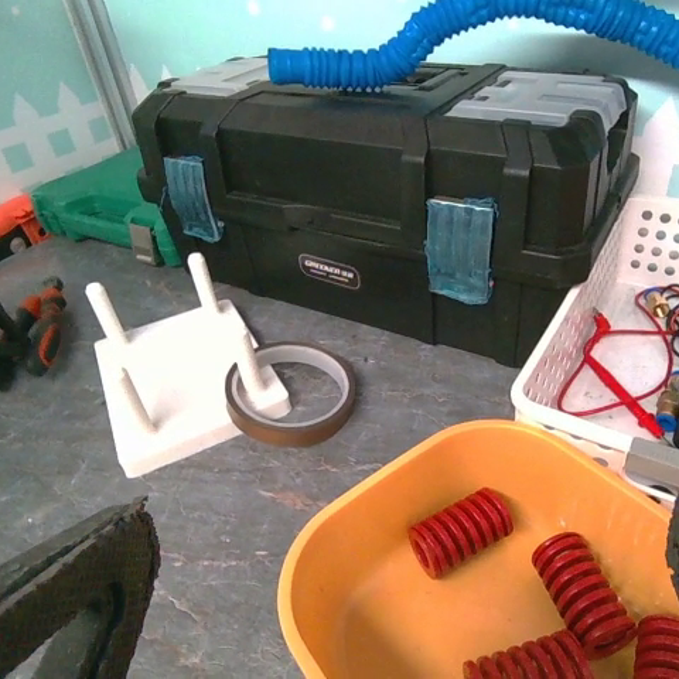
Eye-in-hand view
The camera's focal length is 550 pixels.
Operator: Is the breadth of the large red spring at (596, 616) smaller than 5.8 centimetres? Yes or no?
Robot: yes
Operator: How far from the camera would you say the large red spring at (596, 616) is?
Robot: Estimated at 24.8 centimetres.
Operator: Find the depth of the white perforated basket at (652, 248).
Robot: Its depth is about 47.7 centimetres.
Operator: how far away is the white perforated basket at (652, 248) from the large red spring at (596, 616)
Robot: About 33.6 centimetres, straight-line.
